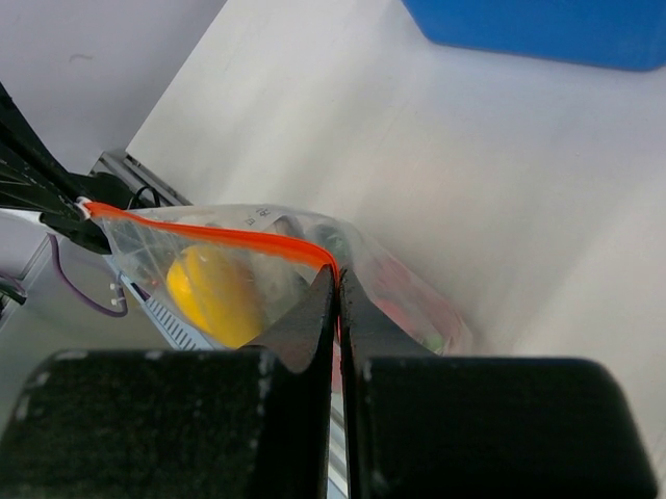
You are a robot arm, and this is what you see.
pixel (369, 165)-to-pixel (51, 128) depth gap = 8.2 inches
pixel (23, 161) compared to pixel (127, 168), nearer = pixel (23, 161)
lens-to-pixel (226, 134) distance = 24.4 inches
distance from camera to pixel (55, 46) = 24.9 inches
